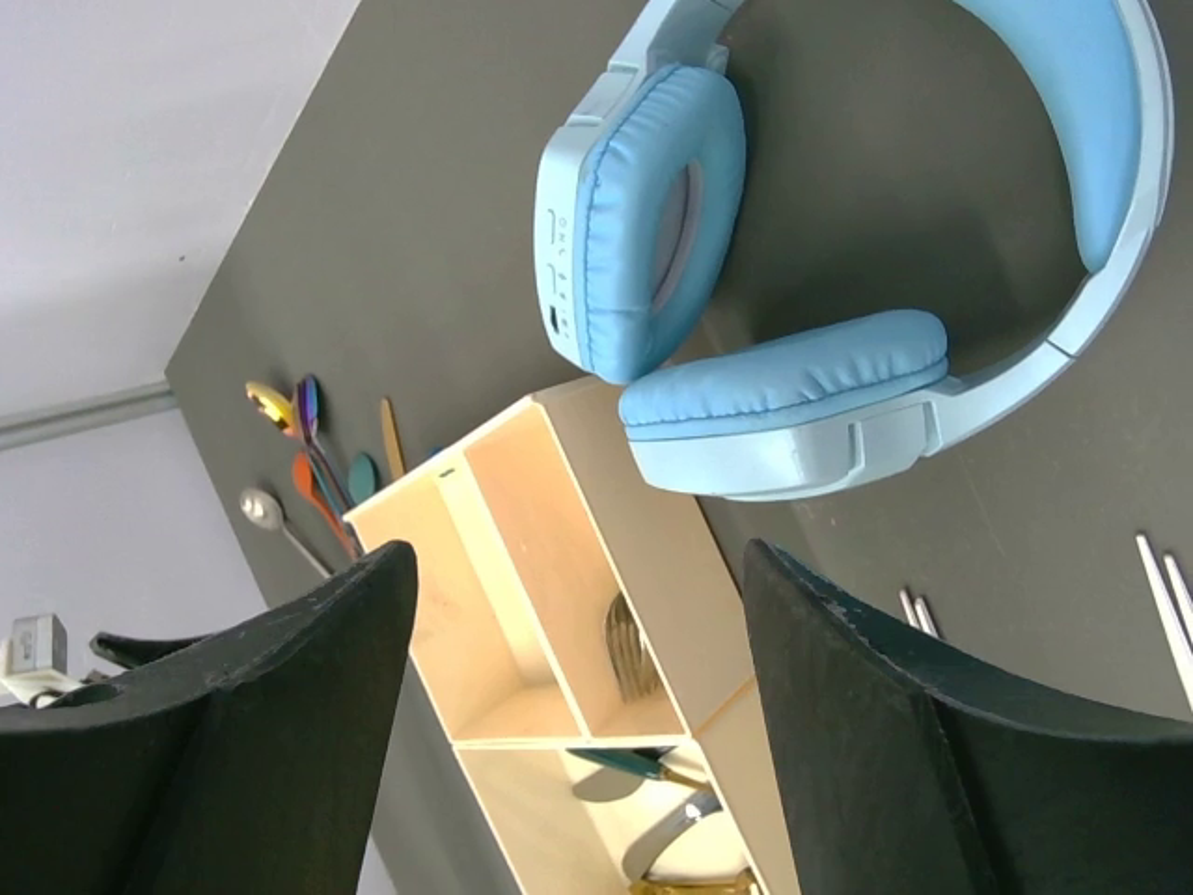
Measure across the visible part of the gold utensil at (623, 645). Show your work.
True size ~ 4.9 cm
Endpoints: (609, 609), (644, 696)
Size in the image = sqrt((644 - 609)**2 + (696 - 609)**2) = 94 px
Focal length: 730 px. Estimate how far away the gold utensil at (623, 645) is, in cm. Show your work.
Distance from the camera = focal length * true size / size in the image = 730 * 4.9 / 94 = 38.1 cm
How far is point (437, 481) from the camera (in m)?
0.49
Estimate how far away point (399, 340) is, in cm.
51.1
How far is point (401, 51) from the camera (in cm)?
42.2
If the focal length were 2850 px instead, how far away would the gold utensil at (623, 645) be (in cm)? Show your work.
Distance from the camera = focal length * true size / size in the image = 2850 * 4.9 / 94 = 148.6 cm
